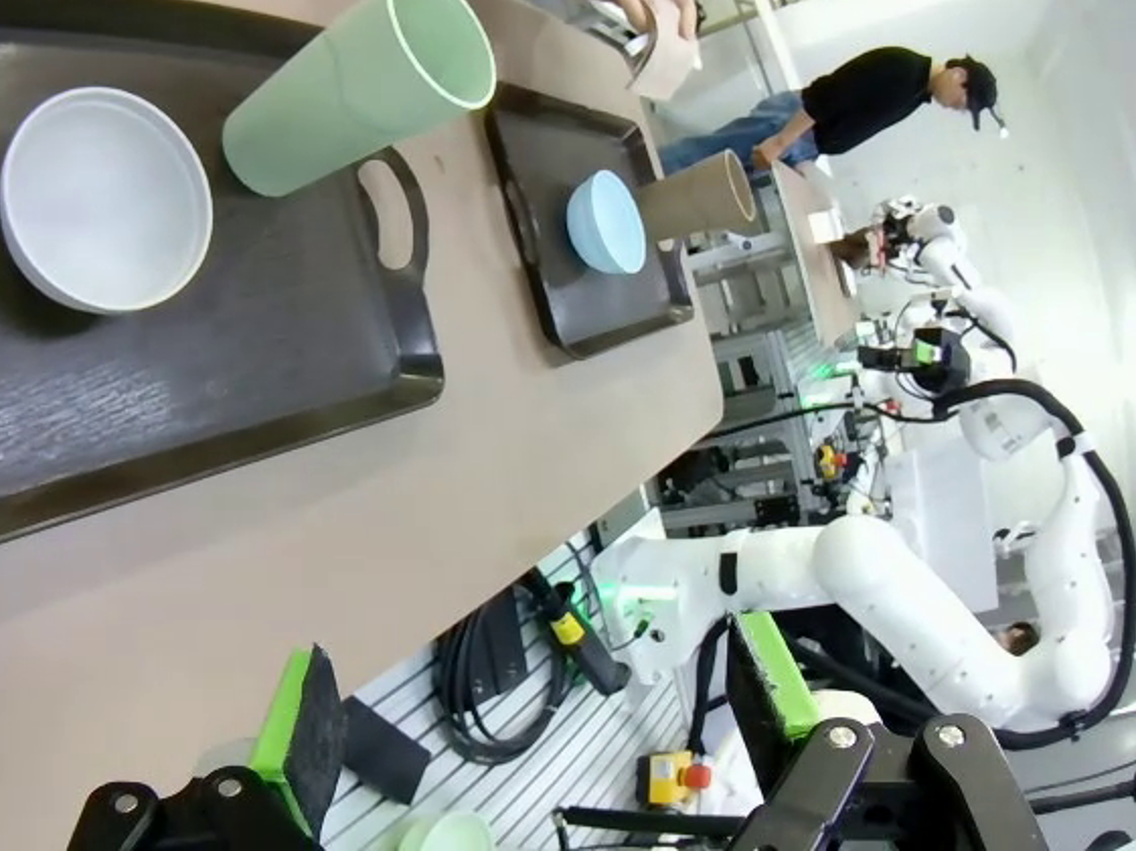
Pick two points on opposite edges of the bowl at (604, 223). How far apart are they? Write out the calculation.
True size ≈ 11.3 cm
Opposite edges: (589, 179), (620, 273)
Size in pixels = sqrt((620 - 589)^2 + (273 - 179)^2) = 99 px
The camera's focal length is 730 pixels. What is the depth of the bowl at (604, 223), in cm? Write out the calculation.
Distance from the camera = focal length * true size / size in pixels = 730 * 11.3 / 99 = 83.3 cm
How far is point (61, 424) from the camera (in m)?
0.330
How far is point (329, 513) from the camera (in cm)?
50.3
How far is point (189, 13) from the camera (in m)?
0.429
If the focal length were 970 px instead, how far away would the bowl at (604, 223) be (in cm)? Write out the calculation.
Distance from the camera = focal length * true size / size in pixels = 970 * 11.3 / 99 = 110.7 cm
